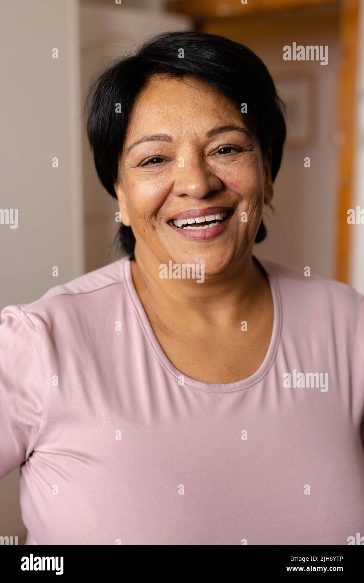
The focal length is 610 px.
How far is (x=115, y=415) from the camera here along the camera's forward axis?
1102mm

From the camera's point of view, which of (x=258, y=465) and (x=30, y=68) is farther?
(x=30, y=68)

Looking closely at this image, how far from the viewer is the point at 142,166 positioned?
1.17 m

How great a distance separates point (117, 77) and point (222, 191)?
32 cm

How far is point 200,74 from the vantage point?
3.79 feet

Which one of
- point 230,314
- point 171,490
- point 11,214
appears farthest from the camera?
point 11,214

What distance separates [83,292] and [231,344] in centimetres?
32

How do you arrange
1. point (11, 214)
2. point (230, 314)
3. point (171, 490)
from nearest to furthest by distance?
point (171, 490) → point (230, 314) → point (11, 214)

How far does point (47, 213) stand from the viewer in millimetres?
2234

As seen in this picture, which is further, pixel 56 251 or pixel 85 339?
pixel 56 251

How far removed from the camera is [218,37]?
1.22m

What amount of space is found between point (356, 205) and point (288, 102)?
1.18 m

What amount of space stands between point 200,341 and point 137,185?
13.3 inches

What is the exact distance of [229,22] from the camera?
4.20 m

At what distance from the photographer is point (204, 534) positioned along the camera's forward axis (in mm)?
1076

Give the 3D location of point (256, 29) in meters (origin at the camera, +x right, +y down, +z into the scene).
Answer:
(0.54, -1.91, 4.46)

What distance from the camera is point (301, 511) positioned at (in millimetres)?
1141

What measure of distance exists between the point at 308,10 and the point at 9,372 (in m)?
3.27

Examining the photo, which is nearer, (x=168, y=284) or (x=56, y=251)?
(x=168, y=284)

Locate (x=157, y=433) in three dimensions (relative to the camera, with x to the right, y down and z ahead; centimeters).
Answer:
(-4, 26, 111)

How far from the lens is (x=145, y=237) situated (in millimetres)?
1205

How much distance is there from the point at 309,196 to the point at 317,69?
869 millimetres

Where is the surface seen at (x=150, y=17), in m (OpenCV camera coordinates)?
(-0.16, -1.43, 3.18)
